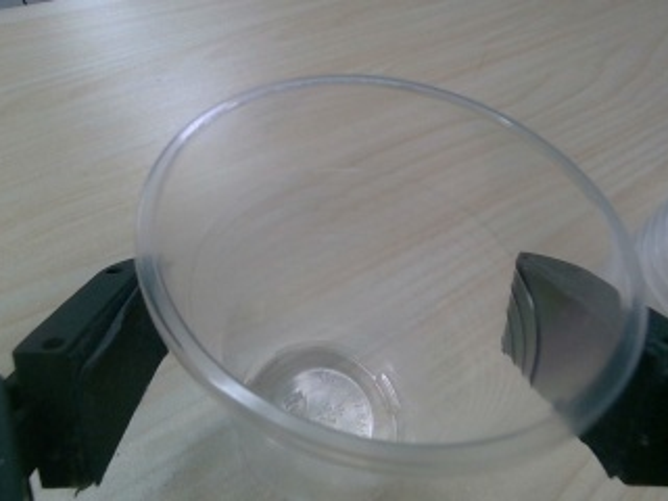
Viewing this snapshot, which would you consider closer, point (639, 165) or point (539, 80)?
point (639, 165)

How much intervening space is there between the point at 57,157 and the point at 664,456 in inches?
8.75

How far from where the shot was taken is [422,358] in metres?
0.157

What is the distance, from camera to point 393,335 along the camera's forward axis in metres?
0.161

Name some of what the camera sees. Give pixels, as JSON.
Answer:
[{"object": "single clear plastic cup", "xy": [163, 259]}]

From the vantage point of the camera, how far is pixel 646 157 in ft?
0.829

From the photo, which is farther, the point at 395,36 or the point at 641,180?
the point at 395,36

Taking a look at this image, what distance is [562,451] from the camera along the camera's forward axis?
0.139 m

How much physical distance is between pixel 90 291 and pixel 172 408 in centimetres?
7.0

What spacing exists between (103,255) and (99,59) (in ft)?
0.468

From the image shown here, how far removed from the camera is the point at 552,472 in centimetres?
14.1

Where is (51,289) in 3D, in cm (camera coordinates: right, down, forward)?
(-10.0, 1.4, 15.1)

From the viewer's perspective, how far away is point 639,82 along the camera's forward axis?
0.306m

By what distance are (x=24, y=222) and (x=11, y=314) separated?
0.140 ft

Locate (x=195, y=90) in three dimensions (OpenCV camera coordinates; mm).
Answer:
(-75, -86, 236)

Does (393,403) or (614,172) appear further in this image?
(614,172)

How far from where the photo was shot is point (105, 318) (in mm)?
70

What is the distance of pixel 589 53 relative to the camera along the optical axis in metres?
0.323
